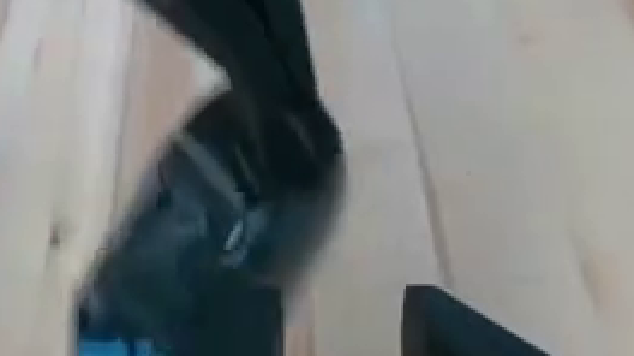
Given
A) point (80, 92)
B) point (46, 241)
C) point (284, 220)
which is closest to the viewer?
point (284, 220)

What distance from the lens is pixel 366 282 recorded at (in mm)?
264

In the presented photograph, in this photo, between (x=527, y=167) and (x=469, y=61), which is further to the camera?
(x=469, y=61)

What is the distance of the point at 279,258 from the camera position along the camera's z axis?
138mm

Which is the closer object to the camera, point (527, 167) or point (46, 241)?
point (527, 167)

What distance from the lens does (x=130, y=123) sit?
337 mm

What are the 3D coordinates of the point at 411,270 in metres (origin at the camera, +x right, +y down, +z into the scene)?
(0.031, 0.031, 0.264)

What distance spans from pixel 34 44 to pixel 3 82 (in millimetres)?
27

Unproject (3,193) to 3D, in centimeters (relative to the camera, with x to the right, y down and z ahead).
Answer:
(-13.5, 0.7, 32.8)

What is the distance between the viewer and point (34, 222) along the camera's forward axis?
0.313m

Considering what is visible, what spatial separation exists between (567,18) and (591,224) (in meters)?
0.101

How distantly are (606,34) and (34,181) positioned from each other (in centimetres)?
24.1

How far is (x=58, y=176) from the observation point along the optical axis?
1.073 feet

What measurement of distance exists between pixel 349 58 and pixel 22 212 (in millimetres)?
151

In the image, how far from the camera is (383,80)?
1.051ft

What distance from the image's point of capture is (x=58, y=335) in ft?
0.909

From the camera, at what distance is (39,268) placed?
29.8cm

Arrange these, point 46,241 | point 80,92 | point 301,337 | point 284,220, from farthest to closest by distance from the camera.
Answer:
point 80,92 > point 46,241 > point 301,337 > point 284,220

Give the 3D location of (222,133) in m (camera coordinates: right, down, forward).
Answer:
(-0.018, -0.008, 0.143)

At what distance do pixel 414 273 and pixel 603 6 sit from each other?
14.2 cm

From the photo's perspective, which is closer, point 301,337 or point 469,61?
point 301,337

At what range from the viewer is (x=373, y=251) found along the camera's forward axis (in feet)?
0.891

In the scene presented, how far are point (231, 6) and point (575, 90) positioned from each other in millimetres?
182
